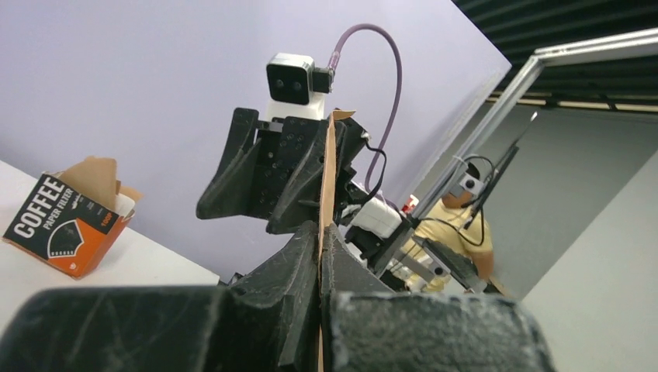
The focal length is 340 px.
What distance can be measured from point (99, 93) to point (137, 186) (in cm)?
22.0

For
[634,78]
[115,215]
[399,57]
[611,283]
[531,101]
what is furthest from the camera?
[531,101]

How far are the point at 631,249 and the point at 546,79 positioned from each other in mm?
1939

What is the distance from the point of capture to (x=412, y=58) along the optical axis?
0.88 metres

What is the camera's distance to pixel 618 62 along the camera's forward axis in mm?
2588

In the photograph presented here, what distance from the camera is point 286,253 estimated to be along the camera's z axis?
4.07 inches

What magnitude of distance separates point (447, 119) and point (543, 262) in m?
2.17

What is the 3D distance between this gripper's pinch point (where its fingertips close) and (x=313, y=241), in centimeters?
3.1

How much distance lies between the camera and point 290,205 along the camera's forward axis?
0.25m

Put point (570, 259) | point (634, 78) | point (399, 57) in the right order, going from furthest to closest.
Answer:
1. point (634, 78)
2. point (570, 259)
3. point (399, 57)

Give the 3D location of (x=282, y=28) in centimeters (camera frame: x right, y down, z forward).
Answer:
(-11.7, -37.3, 77.4)

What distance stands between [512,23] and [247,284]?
3387 millimetres

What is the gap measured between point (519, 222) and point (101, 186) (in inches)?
123.25

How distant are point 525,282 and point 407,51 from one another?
7.777 ft

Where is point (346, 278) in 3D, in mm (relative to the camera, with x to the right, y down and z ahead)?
(3, 22, 83)

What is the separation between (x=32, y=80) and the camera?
0.71 m

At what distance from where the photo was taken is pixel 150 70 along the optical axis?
2.428 ft

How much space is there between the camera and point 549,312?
2288 millimetres

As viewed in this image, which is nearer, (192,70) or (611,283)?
(192,70)

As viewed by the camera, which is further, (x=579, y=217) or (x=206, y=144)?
(x=579, y=217)

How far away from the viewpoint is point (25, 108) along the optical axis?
721 mm

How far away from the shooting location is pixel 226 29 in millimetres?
745

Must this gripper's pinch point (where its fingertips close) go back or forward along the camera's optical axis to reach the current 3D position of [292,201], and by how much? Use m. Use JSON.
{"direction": "forward", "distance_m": 0.103}

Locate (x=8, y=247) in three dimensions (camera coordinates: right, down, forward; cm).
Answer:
(-52.9, 9.4, 54.2)

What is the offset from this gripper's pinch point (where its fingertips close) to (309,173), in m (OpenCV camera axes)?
(-0.015, -0.030, 0.127)

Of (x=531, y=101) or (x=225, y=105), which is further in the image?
(x=531, y=101)

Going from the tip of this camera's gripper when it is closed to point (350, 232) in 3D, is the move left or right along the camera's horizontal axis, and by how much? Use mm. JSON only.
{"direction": "right", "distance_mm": 37}
